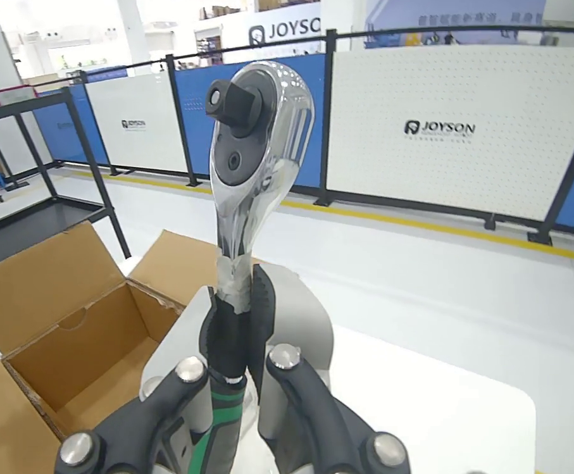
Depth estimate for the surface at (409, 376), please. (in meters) 0.522 m
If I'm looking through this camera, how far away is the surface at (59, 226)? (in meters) 0.861 m
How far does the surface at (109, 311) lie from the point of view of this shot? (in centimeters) 51.6 cm
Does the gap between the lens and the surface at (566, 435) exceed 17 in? yes
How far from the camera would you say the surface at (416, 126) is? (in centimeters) 224.2 cm
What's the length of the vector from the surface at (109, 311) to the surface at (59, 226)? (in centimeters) 53.5 cm
